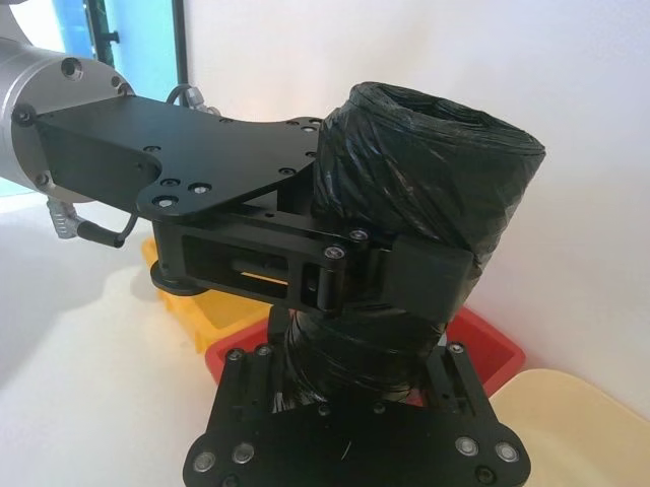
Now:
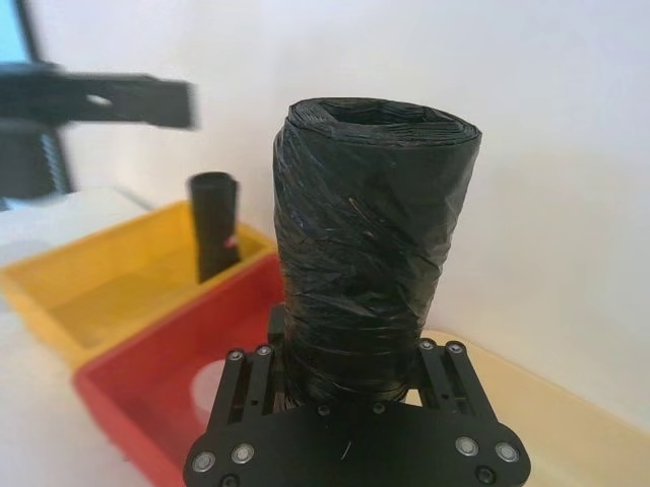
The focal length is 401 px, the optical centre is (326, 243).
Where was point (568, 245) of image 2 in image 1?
out of view
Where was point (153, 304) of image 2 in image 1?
hidden
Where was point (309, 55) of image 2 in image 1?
[466, 67]
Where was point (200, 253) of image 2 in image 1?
hidden
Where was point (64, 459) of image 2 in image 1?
[186, 424]
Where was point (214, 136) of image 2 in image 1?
hidden
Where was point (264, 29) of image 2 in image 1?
[420, 38]
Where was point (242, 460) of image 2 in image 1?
on the gripper
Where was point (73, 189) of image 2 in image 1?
hidden
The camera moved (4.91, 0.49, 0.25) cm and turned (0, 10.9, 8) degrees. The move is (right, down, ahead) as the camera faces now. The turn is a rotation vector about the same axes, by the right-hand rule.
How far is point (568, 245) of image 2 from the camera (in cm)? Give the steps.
Match in image 1: out of view, so can't triangulate
Estimated depth ≈ 28.8 cm
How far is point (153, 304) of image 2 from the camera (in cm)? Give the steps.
Match in image 1: hidden, so can't triangulate
Estimated depth ≈ 47.6 cm
